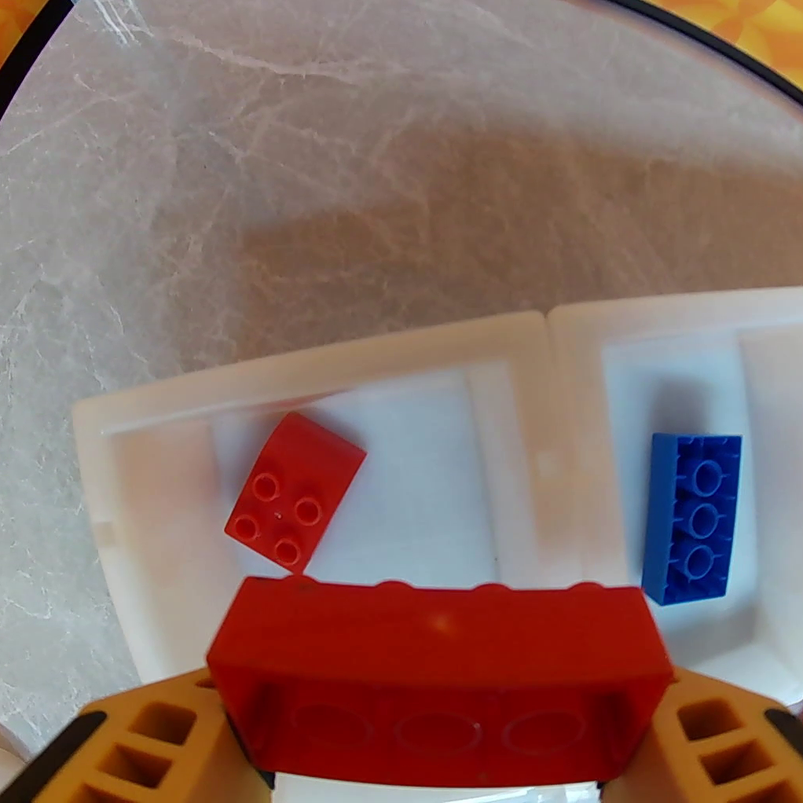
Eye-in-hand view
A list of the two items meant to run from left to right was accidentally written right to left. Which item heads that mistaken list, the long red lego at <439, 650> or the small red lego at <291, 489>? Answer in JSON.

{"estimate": "the long red lego"}

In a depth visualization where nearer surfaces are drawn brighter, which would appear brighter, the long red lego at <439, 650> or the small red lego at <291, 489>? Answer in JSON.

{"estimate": "the long red lego"}

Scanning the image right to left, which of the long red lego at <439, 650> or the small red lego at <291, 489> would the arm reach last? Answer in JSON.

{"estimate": "the small red lego"}

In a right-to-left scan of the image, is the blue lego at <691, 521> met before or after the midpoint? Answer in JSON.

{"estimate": "before"}

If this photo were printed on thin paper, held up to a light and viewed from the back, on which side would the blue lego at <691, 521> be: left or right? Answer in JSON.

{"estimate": "left"}

